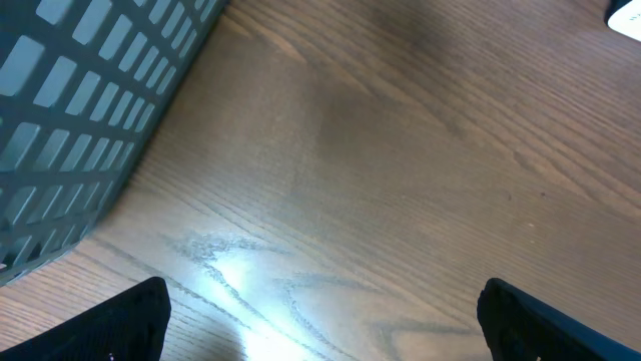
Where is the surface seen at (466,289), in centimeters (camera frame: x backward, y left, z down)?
(-34.6, -15.3, 11.5)

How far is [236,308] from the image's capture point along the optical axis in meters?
0.331

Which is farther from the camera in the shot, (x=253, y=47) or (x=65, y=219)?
(x=253, y=47)

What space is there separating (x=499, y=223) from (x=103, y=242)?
1.349 ft

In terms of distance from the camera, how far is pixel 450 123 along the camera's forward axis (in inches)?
13.64

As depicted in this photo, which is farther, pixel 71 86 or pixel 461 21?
pixel 461 21

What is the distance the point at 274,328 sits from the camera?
1.093 feet

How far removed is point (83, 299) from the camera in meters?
0.322

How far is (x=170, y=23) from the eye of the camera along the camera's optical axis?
0.756 feet

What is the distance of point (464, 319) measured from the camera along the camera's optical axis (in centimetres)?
34.5

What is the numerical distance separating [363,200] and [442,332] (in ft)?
0.541

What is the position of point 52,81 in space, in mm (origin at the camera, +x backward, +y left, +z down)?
(-157, 132, -48)

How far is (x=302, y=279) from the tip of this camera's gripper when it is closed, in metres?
0.250

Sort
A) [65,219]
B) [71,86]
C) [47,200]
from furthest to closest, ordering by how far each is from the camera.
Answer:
[65,219] → [47,200] → [71,86]

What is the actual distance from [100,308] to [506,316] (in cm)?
9.8

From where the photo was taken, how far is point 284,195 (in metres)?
0.335

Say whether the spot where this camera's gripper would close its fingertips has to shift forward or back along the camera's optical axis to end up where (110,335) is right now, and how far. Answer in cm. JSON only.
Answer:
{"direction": "back", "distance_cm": 2.1}

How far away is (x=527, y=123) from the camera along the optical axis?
352mm

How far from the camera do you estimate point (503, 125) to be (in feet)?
1.149

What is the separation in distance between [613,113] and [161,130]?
19.22 inches

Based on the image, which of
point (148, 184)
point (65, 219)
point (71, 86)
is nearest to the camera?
point (71, 86)

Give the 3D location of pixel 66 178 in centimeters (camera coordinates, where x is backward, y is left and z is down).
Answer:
(-20.9, 16.7, -0.2)

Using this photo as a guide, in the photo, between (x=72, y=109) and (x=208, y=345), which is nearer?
(x=72, y=109)

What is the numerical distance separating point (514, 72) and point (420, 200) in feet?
0.571

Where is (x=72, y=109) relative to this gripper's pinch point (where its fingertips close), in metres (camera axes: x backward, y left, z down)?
(-0.085, 0.139, -0.074)

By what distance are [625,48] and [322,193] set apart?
0.375 meters

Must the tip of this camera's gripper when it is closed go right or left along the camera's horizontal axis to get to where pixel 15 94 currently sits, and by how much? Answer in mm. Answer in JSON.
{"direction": "left", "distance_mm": 133}
